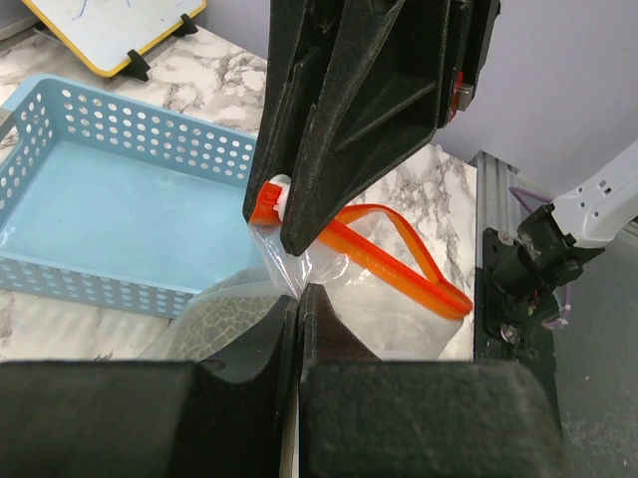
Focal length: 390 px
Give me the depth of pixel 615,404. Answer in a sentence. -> That's 52.7 cm.
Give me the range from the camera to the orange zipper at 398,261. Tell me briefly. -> About 18.0 cm.
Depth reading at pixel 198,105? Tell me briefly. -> 56.9 cm.
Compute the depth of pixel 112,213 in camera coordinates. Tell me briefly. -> Depth: 42.2 cm.
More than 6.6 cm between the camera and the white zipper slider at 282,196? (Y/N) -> Y.
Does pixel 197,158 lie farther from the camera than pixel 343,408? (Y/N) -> Y.
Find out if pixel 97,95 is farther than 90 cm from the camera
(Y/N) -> N.
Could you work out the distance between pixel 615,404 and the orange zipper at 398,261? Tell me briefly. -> About 54.6 cm apart.
